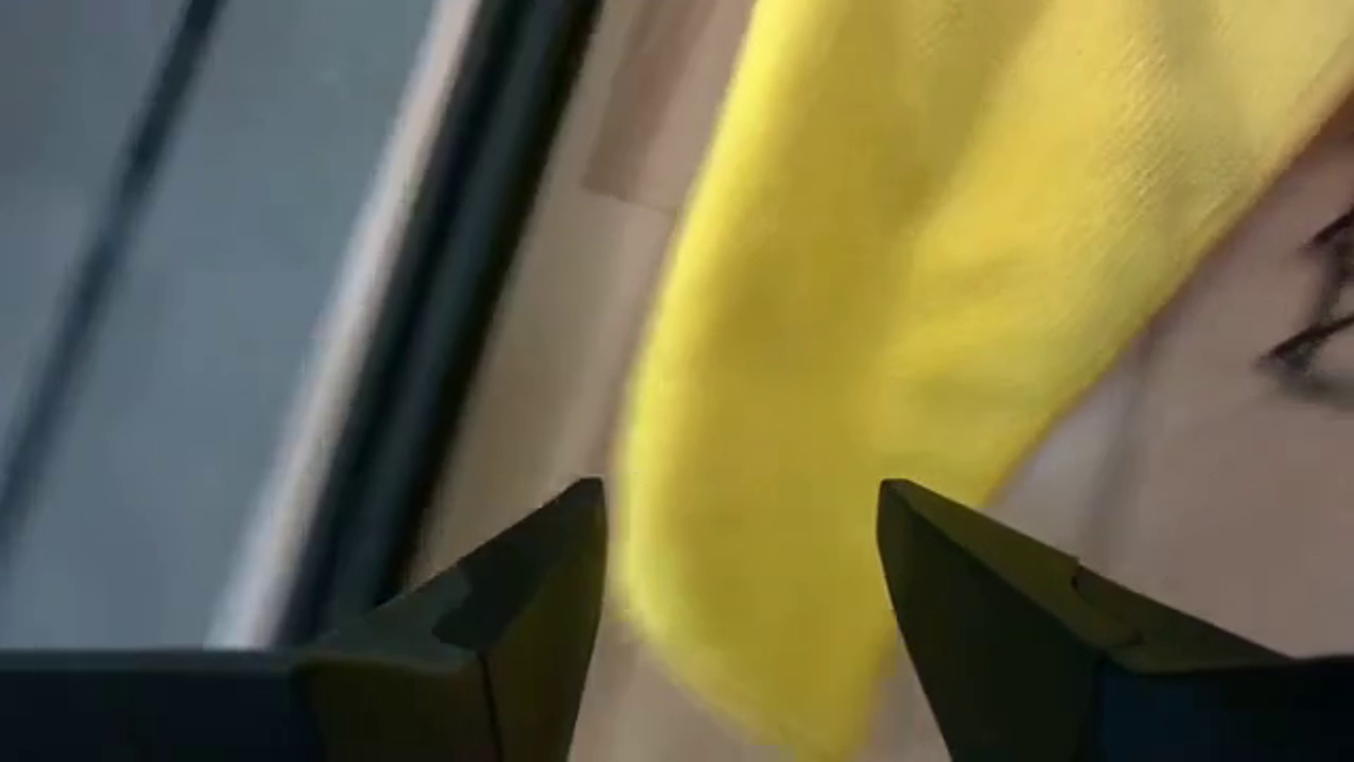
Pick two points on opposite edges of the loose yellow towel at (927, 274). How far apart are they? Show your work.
Actual size ≈ 8.6 cm
Endpoints: (719, 119), (1082, 390)
Apparent size = √((1082 − 719)² + (390 − 119)²) = 453 px
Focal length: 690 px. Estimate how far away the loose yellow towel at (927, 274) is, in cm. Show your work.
Depth = focal length × actual size ÷ apparent size = 690 × 8.6 ÷ 453 = 13.1 cm
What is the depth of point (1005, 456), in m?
0.133
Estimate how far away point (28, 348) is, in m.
1.329
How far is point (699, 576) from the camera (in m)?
0.117
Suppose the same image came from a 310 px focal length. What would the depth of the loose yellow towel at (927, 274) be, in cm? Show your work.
Depth = focal length × actual size ÷ apparent size = 310 × 8.6 ÷ 453 = 5.9 cm
